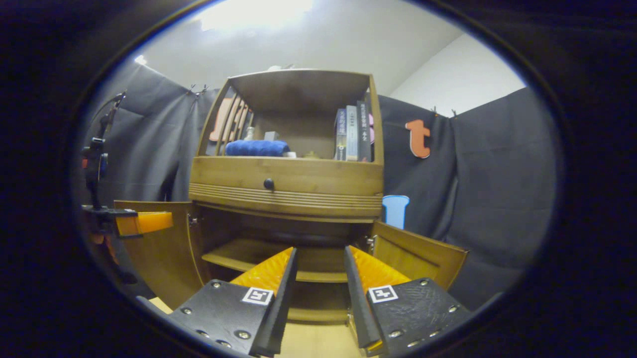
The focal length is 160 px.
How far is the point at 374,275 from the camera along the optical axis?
0.083 metres

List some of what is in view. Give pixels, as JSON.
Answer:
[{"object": "inner shelf", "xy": [248, 258]}, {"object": "light wooden floor", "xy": [319, 343]}]

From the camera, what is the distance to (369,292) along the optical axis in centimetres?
6.1
